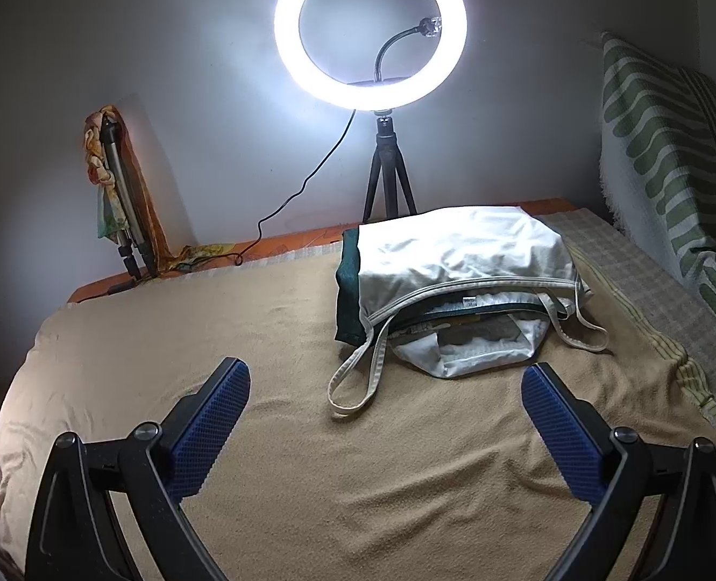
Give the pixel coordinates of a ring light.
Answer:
[370, 24]

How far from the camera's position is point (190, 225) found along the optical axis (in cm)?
58.5

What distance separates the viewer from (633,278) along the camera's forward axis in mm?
386

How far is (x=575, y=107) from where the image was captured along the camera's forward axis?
0.503 metres

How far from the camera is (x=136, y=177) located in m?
0.476

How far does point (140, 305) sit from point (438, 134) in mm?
609

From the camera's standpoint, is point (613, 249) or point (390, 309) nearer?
point (390, 309)

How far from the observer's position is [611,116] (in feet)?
1.492

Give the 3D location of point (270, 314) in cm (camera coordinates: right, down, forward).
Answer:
(-11.6, 3.3, 42.9)

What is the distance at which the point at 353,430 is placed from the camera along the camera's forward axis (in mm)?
284

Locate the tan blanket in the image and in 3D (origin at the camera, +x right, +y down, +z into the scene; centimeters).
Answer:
(381, 494), at (1.6, 16.4, 23.0)

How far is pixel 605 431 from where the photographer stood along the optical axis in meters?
0.061

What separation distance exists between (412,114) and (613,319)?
45.3 centimetres

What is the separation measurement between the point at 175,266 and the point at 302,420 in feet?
1.431

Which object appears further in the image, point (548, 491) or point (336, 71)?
point (336, 71)

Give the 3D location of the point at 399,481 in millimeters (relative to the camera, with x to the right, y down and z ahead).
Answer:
(31, 156, 237)

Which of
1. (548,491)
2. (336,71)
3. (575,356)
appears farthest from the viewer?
(336,71)

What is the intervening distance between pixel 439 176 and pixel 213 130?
0.420m

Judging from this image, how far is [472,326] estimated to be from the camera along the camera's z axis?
0.340m
